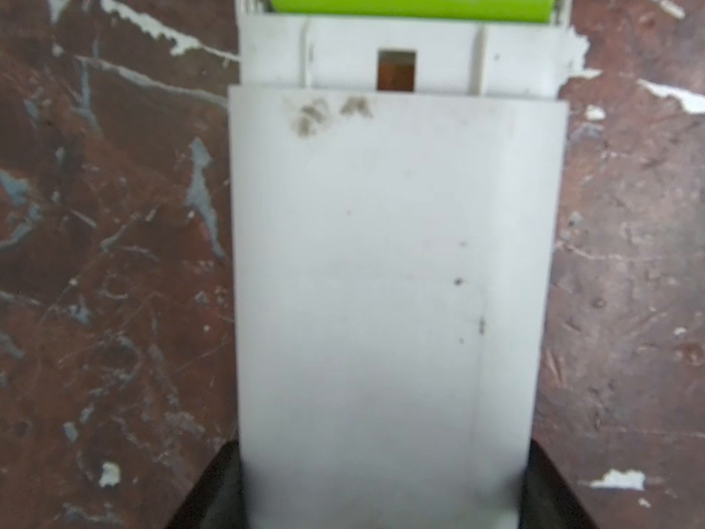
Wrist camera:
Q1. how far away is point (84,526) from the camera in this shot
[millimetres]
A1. 121 mm.

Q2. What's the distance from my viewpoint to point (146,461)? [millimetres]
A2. 113 mm.

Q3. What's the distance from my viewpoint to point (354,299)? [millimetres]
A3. 75 mm.

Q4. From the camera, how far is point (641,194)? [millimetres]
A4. 82 mm.

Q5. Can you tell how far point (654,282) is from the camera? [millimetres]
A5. 86 mm.

